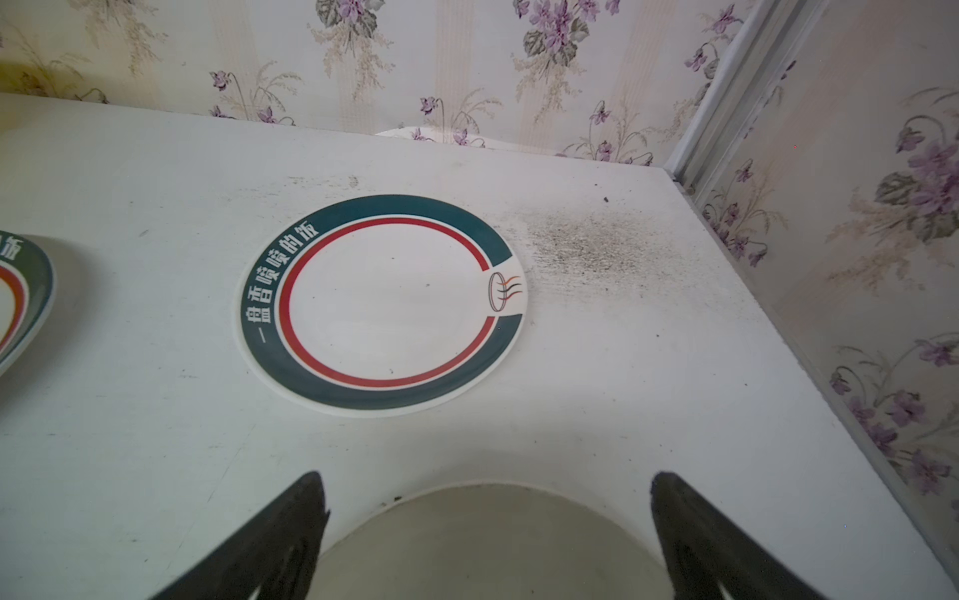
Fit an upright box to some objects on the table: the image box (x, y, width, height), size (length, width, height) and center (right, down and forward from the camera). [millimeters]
green rimmed white plate: [237, 195, 291, 221]; [174, 170, 15]; [-58, -8, 232] mm

